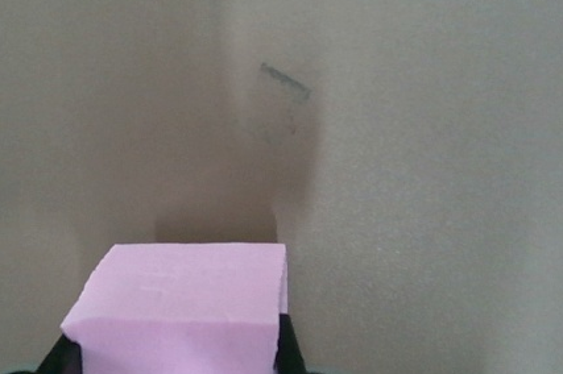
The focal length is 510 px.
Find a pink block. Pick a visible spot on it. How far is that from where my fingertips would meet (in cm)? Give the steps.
Where the fingertips would meet: at (181, 358), depth ≈ 16.4 cm
Pink block: at (173, 323), depth ≈ 12.3 cm
Forward = object depth − fingertip depth = 12.3 − 16.4 = -4.1 cm
Right of the fingertips ≈ 0.1 cm
Down from the fingertips ≈ -2.4 cm
Straight-line distance = √(forward² + right² + down²) = √((-4.1)² + 0.1² + (-2.4)²) = 4.8 cm
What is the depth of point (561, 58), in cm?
16.8
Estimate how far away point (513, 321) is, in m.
0.188
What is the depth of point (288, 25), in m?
0.175
